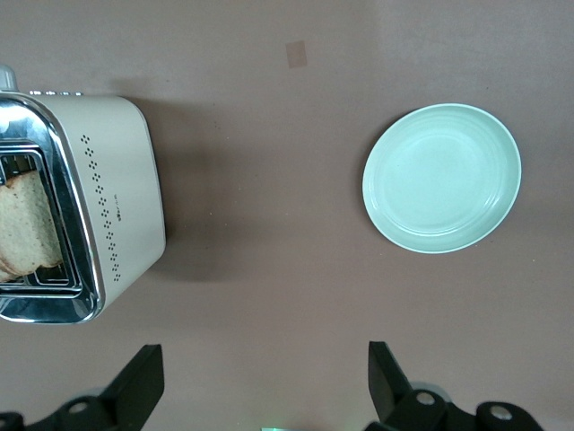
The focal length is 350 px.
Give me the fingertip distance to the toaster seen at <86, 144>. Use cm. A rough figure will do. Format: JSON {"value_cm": 31}
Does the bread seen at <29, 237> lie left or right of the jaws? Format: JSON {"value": "left"}
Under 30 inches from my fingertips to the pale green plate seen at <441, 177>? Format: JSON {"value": true}
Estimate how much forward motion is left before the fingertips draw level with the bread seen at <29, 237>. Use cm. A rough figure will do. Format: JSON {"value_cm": 19}
